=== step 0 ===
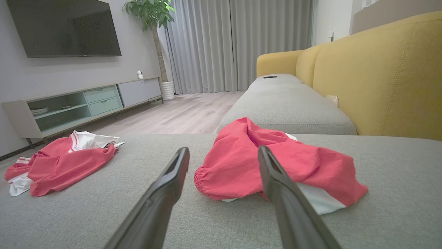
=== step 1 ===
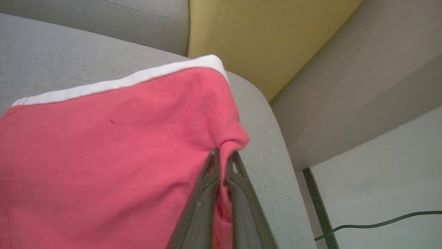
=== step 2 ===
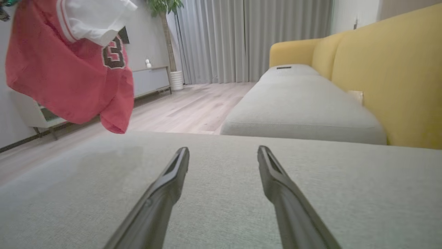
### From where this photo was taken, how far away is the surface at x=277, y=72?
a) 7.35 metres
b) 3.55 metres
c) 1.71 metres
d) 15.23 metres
c

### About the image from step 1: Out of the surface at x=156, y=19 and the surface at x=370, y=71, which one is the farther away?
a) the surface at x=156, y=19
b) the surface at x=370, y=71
a

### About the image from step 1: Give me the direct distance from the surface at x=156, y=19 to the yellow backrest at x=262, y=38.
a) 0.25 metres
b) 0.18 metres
a

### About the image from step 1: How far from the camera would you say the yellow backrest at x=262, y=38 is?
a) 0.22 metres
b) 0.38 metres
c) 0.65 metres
b

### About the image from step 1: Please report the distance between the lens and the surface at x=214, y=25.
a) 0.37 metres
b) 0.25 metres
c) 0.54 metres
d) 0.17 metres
a

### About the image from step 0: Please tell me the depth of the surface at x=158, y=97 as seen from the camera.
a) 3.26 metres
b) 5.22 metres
a

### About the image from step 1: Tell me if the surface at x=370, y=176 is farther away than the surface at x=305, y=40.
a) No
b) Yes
b

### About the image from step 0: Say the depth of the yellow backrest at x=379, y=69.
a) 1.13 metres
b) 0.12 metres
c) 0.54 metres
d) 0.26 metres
c

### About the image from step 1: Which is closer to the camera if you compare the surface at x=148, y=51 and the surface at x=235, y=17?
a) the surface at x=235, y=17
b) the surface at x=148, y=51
b

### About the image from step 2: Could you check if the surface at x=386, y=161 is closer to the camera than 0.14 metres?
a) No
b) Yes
a

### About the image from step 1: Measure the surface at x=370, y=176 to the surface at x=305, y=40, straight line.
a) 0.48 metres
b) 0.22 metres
a

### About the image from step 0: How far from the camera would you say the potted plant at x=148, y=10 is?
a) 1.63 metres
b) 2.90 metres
b

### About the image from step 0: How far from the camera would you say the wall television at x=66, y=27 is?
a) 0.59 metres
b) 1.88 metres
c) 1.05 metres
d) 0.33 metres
b

